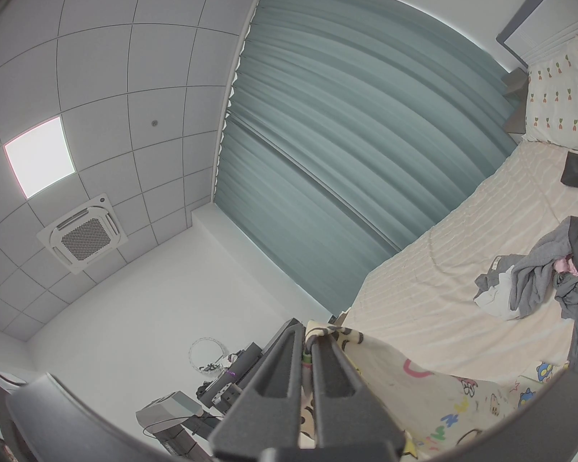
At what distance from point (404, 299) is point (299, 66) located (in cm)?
195.6

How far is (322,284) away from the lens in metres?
2.569

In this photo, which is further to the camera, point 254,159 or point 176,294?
point 176,294

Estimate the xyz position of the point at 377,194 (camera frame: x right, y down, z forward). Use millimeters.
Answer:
(769, -314, 1493)

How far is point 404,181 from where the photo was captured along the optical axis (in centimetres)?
129.6

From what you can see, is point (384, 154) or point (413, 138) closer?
point (413, 138)

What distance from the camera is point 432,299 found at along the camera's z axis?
627mm

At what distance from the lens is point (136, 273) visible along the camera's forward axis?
2452 mm

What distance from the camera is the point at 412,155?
1.169m

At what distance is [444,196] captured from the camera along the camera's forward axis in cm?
113.7

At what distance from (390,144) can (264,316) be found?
2.794 metres

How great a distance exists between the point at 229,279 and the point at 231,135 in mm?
2173

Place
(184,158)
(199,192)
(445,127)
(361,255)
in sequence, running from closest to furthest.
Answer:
(445,127), (361,255), (184,158), (199,192)

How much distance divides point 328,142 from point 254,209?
1.478 meters

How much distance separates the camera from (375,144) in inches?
51.43

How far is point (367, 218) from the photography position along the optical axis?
1.664 m

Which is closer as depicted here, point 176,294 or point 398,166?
point 398,166

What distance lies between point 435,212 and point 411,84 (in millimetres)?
997

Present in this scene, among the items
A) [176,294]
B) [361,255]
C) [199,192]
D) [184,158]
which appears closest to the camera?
[361,255]

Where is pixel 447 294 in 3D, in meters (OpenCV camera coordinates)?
(0.618, 0.252, 0.563)

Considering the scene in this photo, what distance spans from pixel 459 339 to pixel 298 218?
1941 millimetres

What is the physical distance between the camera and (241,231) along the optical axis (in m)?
3.138

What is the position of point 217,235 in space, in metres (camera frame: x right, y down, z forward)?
(-1.172, 0.075, 2.955)
